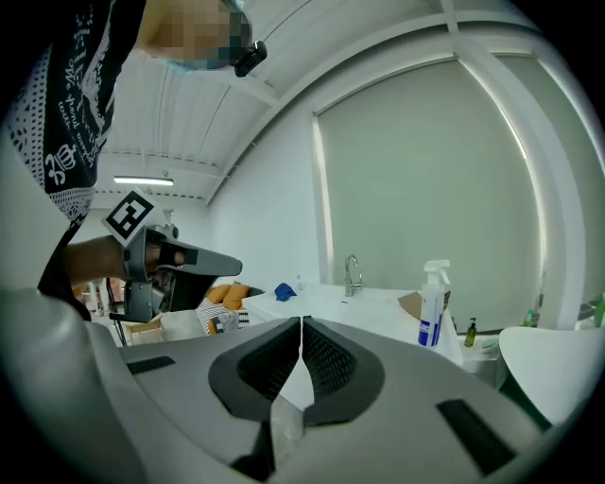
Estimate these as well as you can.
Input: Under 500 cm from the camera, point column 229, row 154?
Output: Yes.
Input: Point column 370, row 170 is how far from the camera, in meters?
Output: Approx. 0.933 m.
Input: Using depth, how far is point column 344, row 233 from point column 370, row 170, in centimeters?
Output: Approx. 52.5 cm.
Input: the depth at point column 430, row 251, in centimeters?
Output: Approx. 69.2 cm.
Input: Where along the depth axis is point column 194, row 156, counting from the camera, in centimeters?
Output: Approx. 200.6 cm.
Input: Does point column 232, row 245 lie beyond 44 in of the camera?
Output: Yes.
